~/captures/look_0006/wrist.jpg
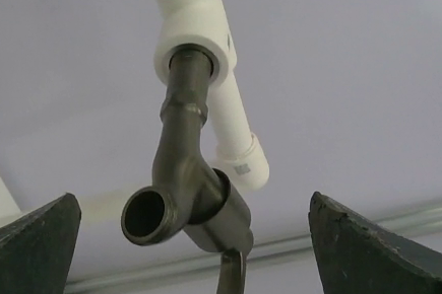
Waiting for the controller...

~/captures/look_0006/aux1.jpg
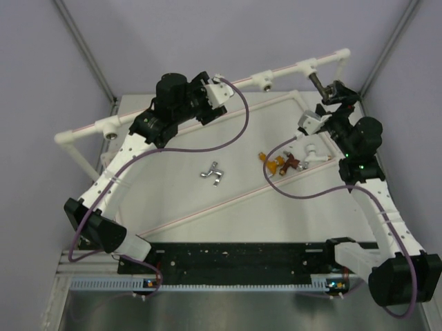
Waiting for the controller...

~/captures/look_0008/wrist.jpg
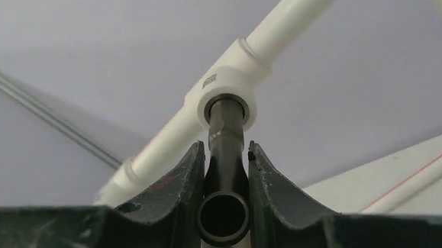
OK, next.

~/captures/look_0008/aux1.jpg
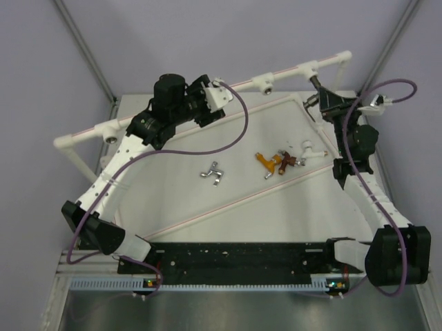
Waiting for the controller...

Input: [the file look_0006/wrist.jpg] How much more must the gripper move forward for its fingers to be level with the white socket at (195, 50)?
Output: 83 mm
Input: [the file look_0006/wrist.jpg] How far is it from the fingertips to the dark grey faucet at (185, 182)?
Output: 10 mm
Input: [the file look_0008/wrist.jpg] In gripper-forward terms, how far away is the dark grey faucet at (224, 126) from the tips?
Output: 13 mm
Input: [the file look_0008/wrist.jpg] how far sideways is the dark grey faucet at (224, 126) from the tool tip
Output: 2 mm to the left
